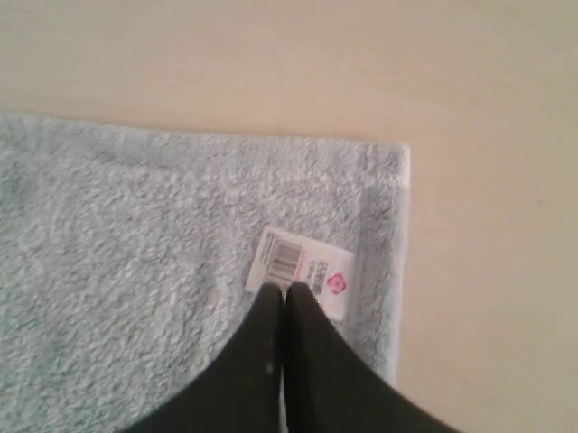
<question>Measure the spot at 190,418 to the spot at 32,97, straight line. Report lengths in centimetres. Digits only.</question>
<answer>21.0</answer>
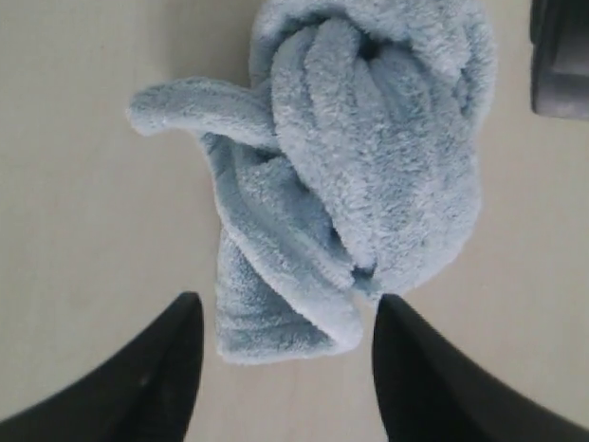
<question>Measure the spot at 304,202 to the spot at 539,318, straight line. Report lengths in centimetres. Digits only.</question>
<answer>27.7</answer>
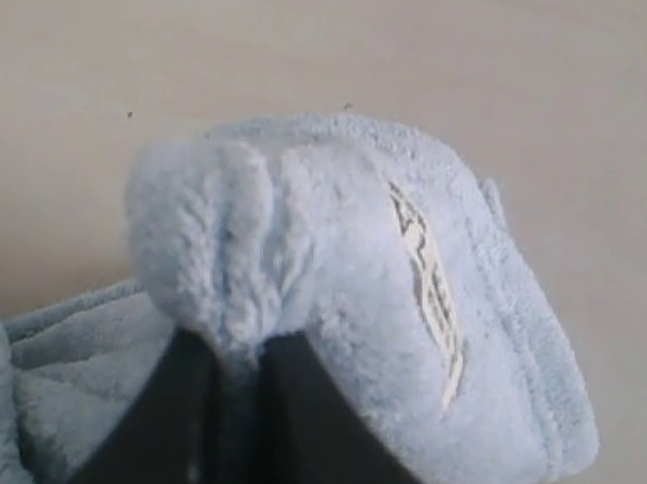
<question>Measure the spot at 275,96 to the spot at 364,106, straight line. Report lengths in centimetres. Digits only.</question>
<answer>4.3</answer>
